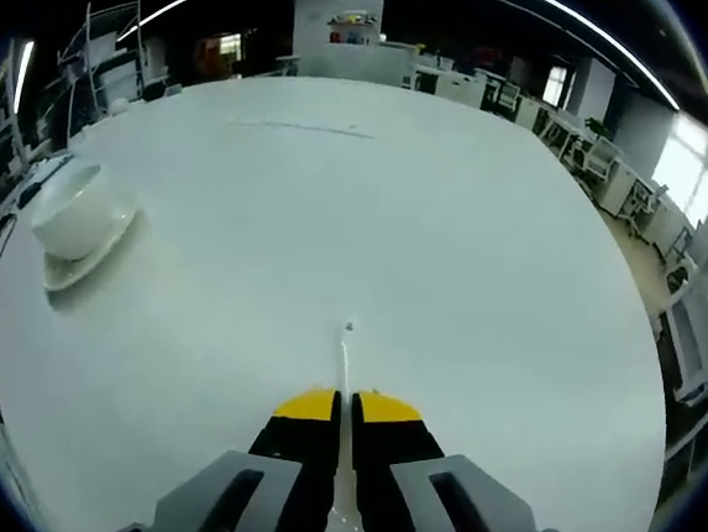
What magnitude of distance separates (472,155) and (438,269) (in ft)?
0.915

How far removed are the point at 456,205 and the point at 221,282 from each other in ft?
0.745

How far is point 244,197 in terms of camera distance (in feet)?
0.755

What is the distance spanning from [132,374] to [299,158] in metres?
0.276

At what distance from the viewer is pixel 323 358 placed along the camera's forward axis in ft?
0.452

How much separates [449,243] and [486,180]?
16.7 cm

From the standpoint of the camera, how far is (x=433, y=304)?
168mm

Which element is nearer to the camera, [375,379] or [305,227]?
[375,379]

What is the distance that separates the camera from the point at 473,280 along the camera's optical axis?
7.31 inches

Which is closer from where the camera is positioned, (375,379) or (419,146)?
(375,379)

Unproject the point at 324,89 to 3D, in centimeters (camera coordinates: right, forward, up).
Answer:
(-7.9, 61.0, 49.5)

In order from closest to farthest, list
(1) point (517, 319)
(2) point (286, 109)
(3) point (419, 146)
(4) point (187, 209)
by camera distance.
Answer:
(1) point (517, 319), (4) point (187, 209), (3) point (419, 146), (2) point (286, 109)

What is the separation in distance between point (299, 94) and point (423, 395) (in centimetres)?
68.2

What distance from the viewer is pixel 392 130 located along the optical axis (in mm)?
386

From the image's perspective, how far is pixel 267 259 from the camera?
0.596 feet

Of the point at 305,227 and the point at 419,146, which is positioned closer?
the point at 305,227

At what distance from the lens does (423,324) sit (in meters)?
0.157

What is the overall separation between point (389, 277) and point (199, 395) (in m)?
0.143

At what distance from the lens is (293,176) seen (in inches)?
10.26

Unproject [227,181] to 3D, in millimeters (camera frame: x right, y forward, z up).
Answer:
(-136, 249, 92)

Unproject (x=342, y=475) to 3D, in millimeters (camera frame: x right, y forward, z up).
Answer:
(-4, 95, -100)

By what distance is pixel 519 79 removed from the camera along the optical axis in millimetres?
3358

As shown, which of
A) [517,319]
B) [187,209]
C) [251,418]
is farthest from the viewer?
[187,209]
